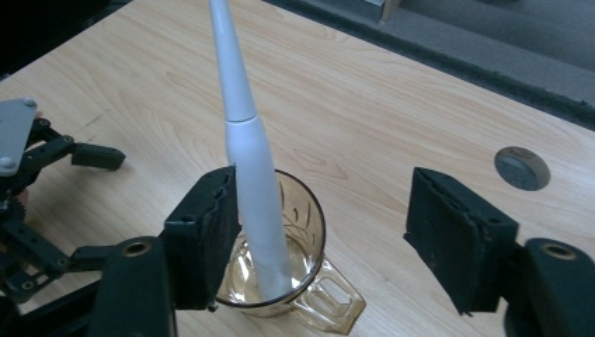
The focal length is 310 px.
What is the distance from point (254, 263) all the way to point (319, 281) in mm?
49

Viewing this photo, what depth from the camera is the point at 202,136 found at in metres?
0.315

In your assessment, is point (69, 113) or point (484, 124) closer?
point (484, 124)

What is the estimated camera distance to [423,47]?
1.262 metres

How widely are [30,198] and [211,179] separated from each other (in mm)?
299

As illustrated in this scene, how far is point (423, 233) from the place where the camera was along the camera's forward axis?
0.295 ft

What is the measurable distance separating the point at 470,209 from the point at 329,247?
19.3 cm

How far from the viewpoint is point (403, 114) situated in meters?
0.328

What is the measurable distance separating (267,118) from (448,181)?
26.0 cm

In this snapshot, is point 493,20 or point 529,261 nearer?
point 529,261

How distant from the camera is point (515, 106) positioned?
1.083 ft

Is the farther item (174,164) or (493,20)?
(493,20)

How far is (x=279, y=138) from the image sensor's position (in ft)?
1.035

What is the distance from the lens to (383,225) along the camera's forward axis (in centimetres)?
26.6

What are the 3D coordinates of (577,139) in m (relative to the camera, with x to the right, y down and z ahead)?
(0.284, -0.029, 0.306)

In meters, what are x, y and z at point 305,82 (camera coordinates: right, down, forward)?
(0.010, -0.100, 0.355)

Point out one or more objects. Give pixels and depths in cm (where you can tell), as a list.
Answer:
- toothbrush (253, 183): 15.7 cm
- cup (302, 223)

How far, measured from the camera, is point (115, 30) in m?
0.415
